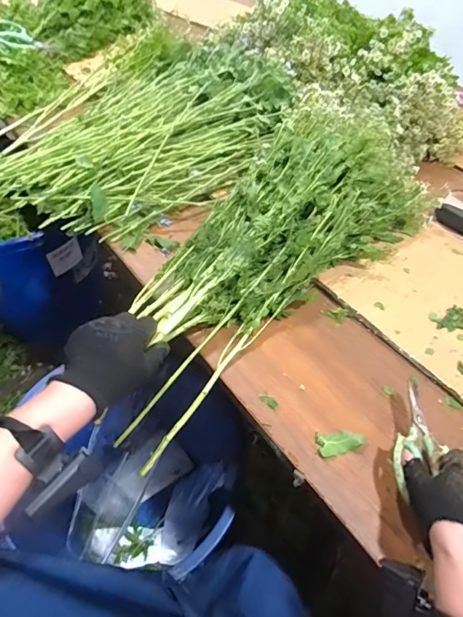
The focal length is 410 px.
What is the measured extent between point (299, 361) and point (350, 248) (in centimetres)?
22.5

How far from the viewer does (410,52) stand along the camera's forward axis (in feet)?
2.978

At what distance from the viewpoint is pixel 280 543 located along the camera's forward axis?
1.073 m

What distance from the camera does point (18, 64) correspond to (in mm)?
1057

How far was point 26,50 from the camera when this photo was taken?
1115 millimetres

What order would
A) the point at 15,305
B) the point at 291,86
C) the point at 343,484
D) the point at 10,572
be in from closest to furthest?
1. the point at 343,484
2. the point at 10,572
3. the point at 291,86
4. the point at 15,305

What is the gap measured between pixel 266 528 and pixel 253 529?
5.1 cm

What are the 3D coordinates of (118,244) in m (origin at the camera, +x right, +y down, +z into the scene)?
(-0.200, -0.112, 0.714)

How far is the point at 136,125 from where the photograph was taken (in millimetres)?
847

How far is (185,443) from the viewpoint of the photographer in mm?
1145

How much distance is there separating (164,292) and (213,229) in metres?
0.125

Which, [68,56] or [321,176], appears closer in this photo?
[321,176]

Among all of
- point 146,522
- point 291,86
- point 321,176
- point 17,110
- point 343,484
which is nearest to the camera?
point 343,484

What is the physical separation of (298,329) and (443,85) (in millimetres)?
647

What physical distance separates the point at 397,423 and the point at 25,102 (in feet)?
3.620

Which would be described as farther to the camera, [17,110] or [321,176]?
[17,110]

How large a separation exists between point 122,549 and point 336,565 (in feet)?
1.794

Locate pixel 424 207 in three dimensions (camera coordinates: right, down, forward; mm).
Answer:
(387, -202, 810)

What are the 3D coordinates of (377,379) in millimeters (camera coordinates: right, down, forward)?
(209, 102, 580)

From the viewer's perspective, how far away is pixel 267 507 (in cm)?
114.8

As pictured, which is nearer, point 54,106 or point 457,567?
point 457,567

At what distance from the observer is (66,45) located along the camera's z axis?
3.855 feet

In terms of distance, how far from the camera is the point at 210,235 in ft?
2.062
